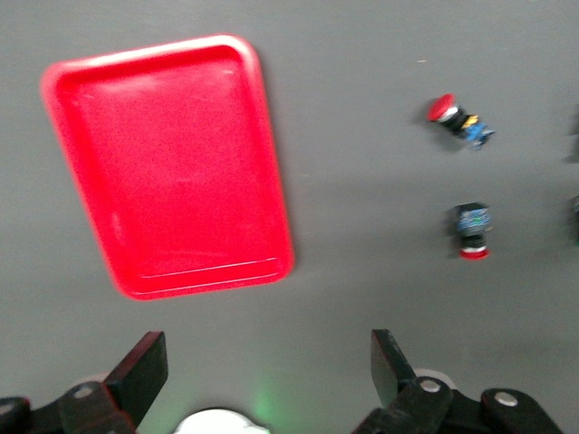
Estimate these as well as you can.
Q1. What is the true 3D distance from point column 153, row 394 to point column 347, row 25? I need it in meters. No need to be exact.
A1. That's roughly 0.44 m.

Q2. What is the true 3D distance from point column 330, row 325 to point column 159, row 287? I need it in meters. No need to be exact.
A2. That's roughly 0.28 m.

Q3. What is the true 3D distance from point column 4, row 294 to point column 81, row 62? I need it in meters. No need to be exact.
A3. That's roughly 0.39 m.

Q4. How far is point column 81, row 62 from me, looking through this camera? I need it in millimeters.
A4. 421 mm or so.

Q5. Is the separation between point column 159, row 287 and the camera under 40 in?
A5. Yes.

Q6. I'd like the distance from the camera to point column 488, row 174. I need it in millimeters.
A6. The depth is 493 mm.

